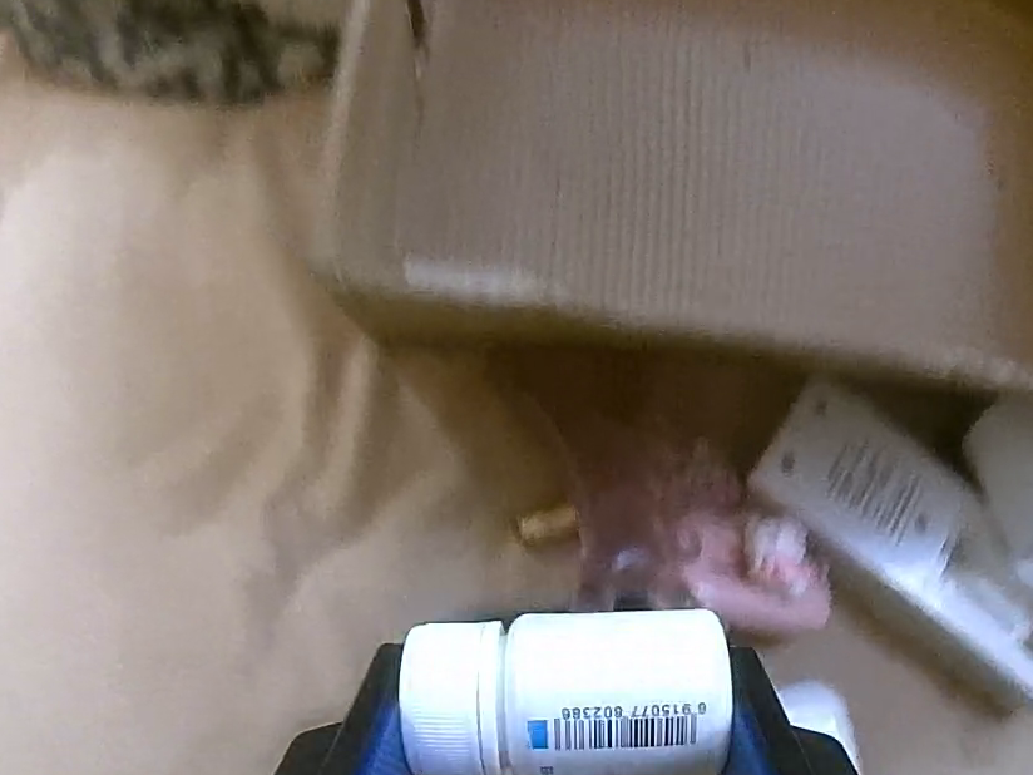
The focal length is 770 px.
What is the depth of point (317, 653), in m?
0.186
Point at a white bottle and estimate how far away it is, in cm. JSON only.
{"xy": [557, 696], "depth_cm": 9.7}
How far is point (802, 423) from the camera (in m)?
0.213
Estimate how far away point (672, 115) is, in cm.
23.3
